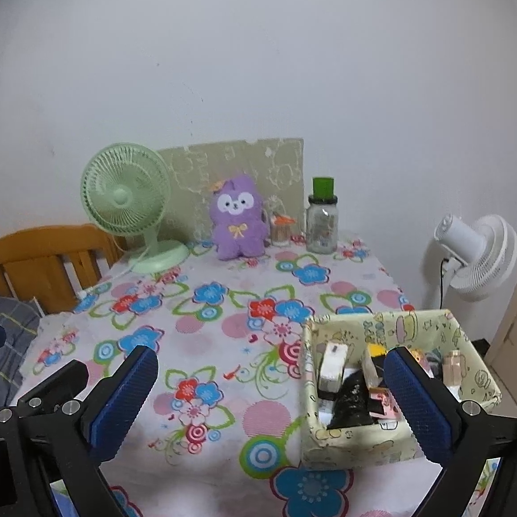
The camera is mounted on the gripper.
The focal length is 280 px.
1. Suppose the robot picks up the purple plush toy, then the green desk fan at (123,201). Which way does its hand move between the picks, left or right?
left
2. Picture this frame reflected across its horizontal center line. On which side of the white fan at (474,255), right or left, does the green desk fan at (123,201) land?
left
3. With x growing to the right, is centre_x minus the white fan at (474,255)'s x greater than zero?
no
